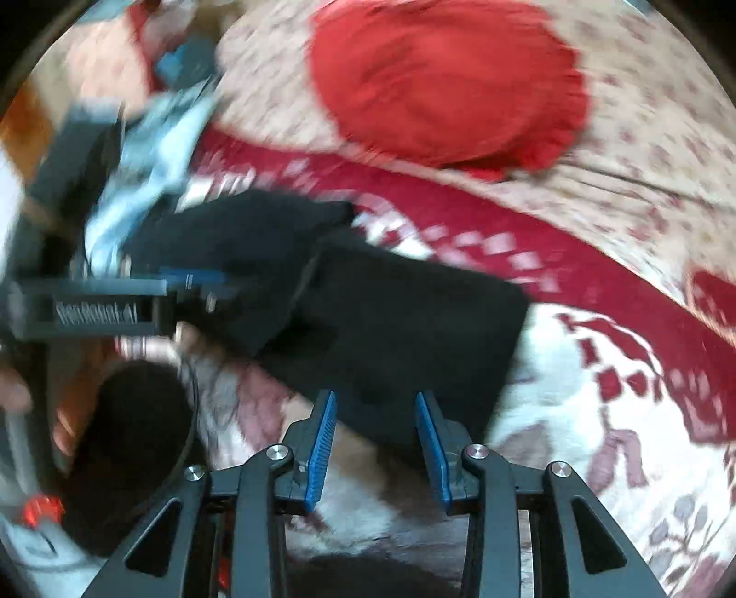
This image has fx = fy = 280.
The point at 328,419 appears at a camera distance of 3.9 inches.
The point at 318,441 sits 3.4 inches from the camera.
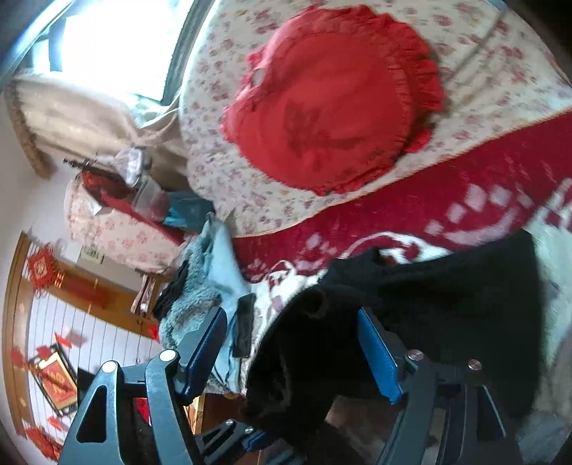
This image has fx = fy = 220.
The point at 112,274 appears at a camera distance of 59.4 inches.
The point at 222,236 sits 26.6 inches from the camera.
